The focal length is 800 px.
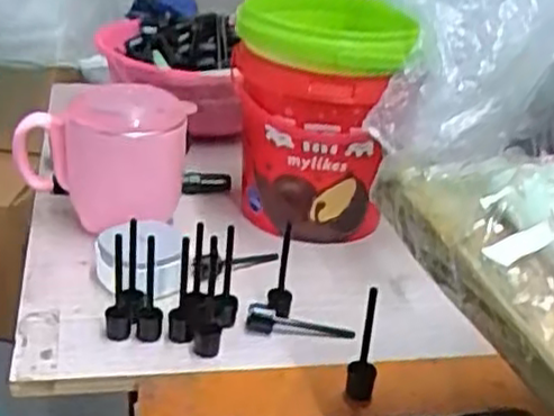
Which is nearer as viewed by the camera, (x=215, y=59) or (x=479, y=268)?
(x=479, y=268)

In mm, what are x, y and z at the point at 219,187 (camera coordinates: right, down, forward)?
(-45, -16, 622)

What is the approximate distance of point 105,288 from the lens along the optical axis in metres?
0.488

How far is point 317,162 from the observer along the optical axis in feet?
1.742

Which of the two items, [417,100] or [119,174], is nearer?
[417,100]

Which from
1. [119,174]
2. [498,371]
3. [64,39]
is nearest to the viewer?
[498,371]

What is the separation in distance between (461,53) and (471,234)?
234mm

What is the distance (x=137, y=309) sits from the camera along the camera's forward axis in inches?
17.59

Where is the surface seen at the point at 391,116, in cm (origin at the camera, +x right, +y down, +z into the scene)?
(7.0, -5.6, 48.8)

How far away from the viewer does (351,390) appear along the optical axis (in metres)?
0.413

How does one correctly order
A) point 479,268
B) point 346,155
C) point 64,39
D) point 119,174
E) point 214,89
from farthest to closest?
point 64,39, point 214,89, point 119,174, point 346,155, point 479,268

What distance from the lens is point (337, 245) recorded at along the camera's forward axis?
1.891ft

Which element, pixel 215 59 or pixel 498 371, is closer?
pixel 498 371

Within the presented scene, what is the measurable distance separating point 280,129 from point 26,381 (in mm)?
231

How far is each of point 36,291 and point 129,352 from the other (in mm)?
92

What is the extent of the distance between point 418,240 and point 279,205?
233 mm

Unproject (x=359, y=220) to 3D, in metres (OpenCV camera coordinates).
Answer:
(0.058, 0.009, 0.566)

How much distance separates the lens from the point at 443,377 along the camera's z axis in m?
0.424

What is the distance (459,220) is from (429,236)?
0.55 inches

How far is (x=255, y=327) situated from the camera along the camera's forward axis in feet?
1.519

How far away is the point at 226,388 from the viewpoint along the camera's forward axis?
0.415 meters

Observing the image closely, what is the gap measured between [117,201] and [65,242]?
0.323 ft

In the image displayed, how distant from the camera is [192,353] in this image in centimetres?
44.1
